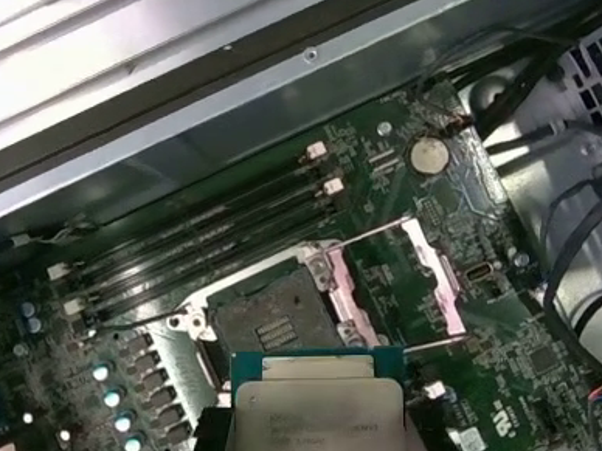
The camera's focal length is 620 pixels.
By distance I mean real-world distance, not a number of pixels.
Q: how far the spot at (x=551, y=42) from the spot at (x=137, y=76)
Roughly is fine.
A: Around 24cm.
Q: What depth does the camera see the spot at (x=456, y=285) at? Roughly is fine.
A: It's about 33cm away.
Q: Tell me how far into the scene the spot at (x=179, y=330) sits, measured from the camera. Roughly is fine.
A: It's about 33cm away.
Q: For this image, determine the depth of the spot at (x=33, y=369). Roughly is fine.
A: About 33cm from the camera.
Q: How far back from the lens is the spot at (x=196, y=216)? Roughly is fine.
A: About 33cm from the camera.
